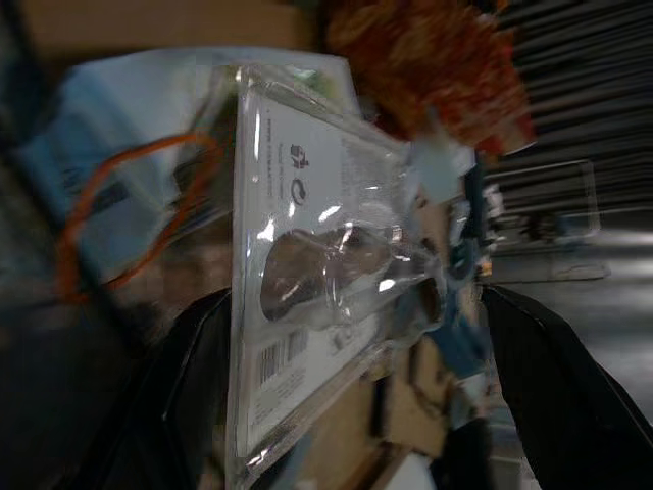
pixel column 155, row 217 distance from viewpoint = 10 centimetres
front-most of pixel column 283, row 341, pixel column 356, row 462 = Pixel column 283, row 341
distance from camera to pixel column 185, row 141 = 11 centimetres
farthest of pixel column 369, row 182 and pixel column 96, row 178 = Pixel column 369, row 182
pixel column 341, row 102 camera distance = 20 centimetres
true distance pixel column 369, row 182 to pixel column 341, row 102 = 5 centimetres
